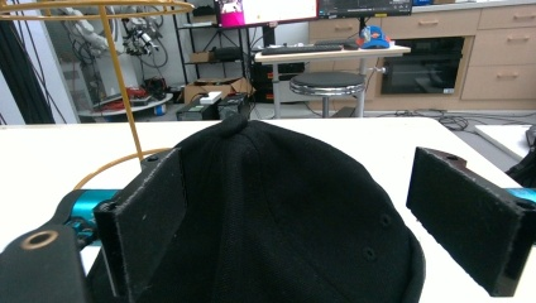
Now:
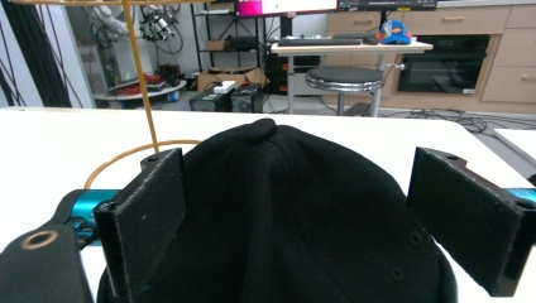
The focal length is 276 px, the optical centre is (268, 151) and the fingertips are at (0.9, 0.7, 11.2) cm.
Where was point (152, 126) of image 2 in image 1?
[136, 138]
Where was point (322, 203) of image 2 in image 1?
[296, 190]
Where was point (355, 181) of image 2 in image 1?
[327, 168]
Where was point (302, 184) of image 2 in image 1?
[276, 173]
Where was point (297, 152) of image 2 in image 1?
[267, 142]
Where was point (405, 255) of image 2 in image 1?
[376, 237]
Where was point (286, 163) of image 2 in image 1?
[256, 153]
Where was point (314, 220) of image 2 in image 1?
[288, 205]
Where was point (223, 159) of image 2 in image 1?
[200, 155]
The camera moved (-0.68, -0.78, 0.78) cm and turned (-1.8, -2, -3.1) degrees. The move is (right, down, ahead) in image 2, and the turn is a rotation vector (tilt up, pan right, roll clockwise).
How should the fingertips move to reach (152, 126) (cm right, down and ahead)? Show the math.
Match in image 1: (136, 138)
Lens distortion: small
Without the rotation = (136, 138) rotated by (1.8, 2, 3.1) degrees = (148, 123)
Disparity in x = 148 - 152 = -4 px, too small to triangulate
Depth by eye ≈ 31.1 cm
Right of the camera = (x - centre x) × depth / focal length = (152 - 268) × 31.1 / 276 = -13.1 cm
Down from the camera = (y - centre y) × depth / focal length = (126 - 151) × 31.1 / 276 = -2.8 cm
From the fingertips = (right, down, depth) - fingertips = (-13.1, -2.8, 31.1) - (0.9, 0.7, 11.2) = (-14.0, -3.5, 19.9) cm
Between the fingers? no
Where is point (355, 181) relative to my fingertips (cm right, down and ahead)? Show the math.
Match in image 1: (327, 168)
Lens distortion: small
Without the rotation = (327, 168) rotated by (1.8, 2, 3.1) degrees = (336, 163)
Disparity in x = 336 - 355 = -19 px
Pixels from centre = 336 - 268 = 68 px
Depth = (focal length × move right - pixels from centre × move ahead) / disparity = (276 × (-0.68) - 68 × 0.78) / (-19) = (-187.68 - 53.04) / (-19) = -240.72 / (-19) = 12.7 cm
Right of the camera = (x - centre x) × depth / focal length = (355 - 268) × 12.7 / 276 = 4.0 cm
Down from the camera = (y - centre y) × depth / focal length = (181 - 151) × 12.7 / 276 = 1.4 cm
From the fingertips = (right, down, depth) - fingertips = (4.0, 1.4, 12.7) - (0.9, 0.7, 11.2) = (3.1, 0.7, 1.5) cm
Between the fingers? maybe
